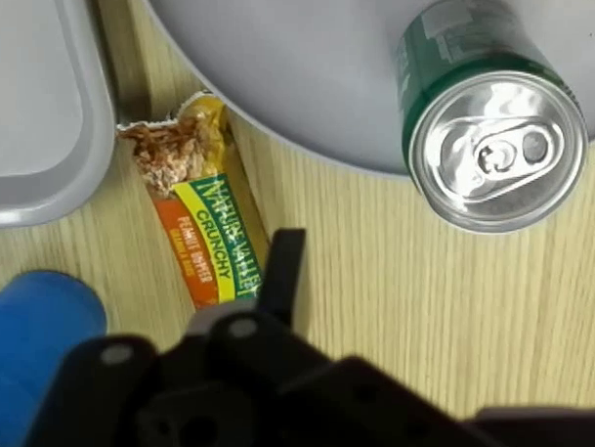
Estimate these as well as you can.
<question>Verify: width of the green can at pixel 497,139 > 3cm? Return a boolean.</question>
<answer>True</answer>
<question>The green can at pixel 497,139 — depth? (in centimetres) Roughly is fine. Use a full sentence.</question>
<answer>Relative to the camera, the green can at pixel 497,139 sits at a depth of 21cm.</answer>
